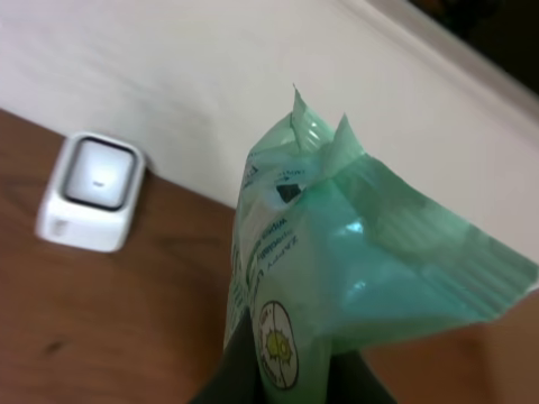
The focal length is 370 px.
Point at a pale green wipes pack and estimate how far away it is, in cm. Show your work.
Location: (368, 269)
Edge pixels: (264, 383), (413, 189)
Size in the image = sqrt((413 - 264)^2 + (383 - 189)^2) = 245 px
Real size: about 4.7 cm
Distance = focal length * real size / size in the image = 370 * 4.7 / 245 = 7.1 cm
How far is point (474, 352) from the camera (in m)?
0.728
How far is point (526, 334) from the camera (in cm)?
68.4
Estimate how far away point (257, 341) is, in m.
0.068
